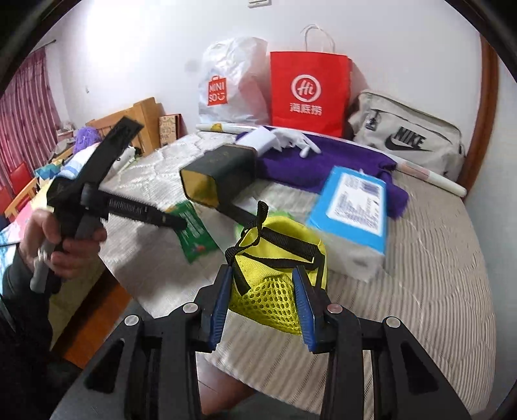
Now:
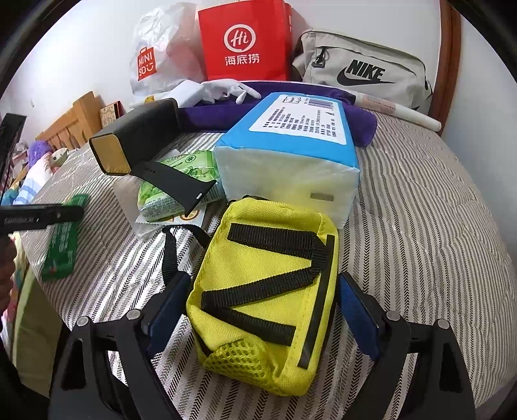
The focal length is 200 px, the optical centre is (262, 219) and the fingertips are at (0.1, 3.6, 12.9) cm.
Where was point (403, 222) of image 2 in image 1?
[407, 282]
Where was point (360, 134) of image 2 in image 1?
[395, 208]
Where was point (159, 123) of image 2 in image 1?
[243, 170]
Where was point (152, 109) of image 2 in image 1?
[238, 156]
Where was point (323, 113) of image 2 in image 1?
[372, 203]
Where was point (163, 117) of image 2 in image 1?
[247, 166]
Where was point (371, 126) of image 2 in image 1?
[403, 203]
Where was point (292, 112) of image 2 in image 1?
[351, 200]
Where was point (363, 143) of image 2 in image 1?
[395, 215]
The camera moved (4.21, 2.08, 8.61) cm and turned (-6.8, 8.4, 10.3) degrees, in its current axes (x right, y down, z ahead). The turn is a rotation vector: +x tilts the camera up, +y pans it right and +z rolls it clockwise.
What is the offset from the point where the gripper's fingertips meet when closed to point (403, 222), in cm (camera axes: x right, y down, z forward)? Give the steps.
Same point in image 1: (407, 282)
Lens distortion: too large to triangulate
Estimated depth ≈ 14.2 cm
Right of the camera ≈ 12.1 cm
Down from the camera ≈ 0.2 cm
Offset = (right, down, depth) − fingertips = (12.1, 0.2, 14.2) − (0.1, 3.6, 12.9) = (12.0, -3.4, 1.3) cm
Between the fingers? no
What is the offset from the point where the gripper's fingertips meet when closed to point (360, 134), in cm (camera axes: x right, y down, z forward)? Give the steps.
Same point in image 1: (395, 208)
Lens distortion: too large to triangulate
Estimated depth ≈ 21.4 cm
Right of the camera ≈ 12.4 cm
Down from the camera ≈ -10.8 cm
Offset = (right, down, depth) − fingertips = (12.4, -10.8, 21.4) − (0.1, 3.6, 12.9) = (12.3, -14.4, 8.5) cm
Between the fingers? no
